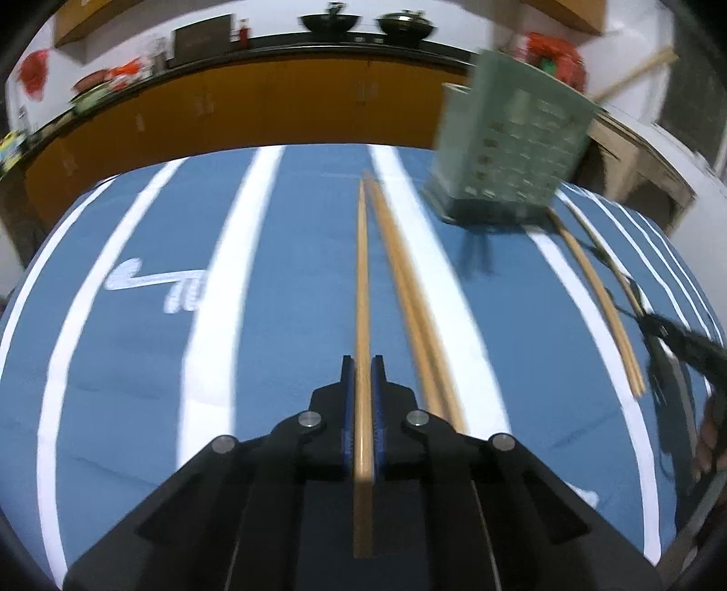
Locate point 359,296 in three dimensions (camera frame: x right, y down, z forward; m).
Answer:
(-0.002, 0.000, 0.158)

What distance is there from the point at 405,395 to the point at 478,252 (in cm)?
14.8

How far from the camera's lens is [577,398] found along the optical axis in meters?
0.127

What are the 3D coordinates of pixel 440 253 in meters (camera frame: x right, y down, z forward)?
(0.056, -0.031, 0.195)

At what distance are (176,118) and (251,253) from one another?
4.699ft

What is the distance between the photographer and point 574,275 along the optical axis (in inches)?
7.86

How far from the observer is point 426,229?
0.211 meters

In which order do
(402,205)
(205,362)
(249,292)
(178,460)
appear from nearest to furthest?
(178,460) < (205,362) < (249,292) < (402,205)

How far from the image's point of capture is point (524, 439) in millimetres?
113

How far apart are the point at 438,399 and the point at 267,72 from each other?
1.383 m

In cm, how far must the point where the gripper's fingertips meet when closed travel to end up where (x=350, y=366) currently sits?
1.8

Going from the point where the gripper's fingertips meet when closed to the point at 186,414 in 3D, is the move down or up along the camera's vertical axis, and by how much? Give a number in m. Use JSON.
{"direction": "down", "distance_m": 0.022}

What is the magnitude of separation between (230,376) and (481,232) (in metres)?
0.215

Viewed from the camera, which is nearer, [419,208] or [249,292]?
[249,292]

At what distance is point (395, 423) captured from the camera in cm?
8.0

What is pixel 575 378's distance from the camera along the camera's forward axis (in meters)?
0.136

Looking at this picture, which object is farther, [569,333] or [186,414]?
[569,333]

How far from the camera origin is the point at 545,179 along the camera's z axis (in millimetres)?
197

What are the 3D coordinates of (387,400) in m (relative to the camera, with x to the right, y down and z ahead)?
(0.008, 0.035, 0.091)

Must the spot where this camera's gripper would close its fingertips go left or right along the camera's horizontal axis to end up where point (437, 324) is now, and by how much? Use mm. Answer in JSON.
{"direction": "right", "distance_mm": 43}

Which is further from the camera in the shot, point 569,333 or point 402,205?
point 402,205

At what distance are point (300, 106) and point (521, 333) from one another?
134.3cm

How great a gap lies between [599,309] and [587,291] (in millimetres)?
20

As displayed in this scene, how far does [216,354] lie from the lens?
0.130m

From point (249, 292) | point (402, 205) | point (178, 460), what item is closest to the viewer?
point (178, 460)

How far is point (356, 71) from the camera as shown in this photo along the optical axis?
954 mm

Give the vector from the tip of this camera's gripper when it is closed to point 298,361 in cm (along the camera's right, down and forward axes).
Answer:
(-3.2, -0.3, 0.3)
